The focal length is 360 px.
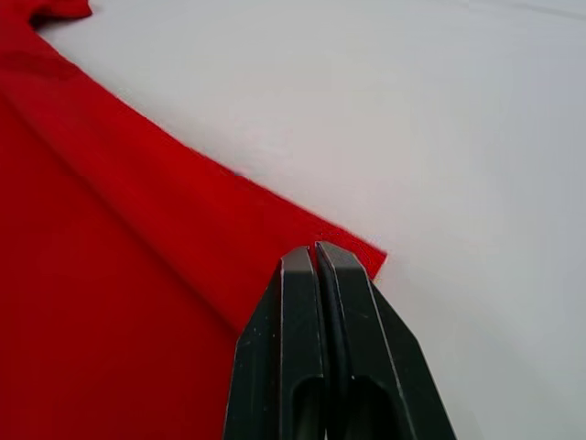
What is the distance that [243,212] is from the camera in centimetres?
13.5

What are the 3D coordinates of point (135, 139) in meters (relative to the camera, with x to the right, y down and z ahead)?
(-0.074, -0.036, 0.167)

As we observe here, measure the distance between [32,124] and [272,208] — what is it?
13.8 centimetres

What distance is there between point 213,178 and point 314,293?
0.094 metres

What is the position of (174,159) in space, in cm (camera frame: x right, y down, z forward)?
(-5.3, -2.6, 15.7)

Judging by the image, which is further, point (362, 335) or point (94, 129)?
point (94, 129)

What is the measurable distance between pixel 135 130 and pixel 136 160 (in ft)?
0.071

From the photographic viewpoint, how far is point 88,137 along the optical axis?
0.560 feet

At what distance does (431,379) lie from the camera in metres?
0.056

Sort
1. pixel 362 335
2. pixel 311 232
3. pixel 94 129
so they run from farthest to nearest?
pixel 94 129 → pixel 311 232 → pixel 362 335

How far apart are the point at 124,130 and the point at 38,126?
0.152 ft

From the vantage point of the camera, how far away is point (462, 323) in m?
0.109

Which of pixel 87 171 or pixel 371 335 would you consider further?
pixel 87 171

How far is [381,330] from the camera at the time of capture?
0.203 feet

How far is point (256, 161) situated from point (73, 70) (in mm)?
136

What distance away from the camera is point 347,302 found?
0.215 ft

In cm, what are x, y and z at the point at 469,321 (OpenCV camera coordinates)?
(5.3, 3.2, 10.9)

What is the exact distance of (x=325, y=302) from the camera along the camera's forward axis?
7.0 cm

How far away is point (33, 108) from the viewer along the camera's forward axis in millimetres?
183

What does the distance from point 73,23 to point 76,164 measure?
0.614 feet

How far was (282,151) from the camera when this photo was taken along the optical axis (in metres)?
0.161

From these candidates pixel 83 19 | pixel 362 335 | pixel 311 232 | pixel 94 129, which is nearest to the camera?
pixel 362 335

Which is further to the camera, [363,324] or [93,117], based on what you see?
[93,117]
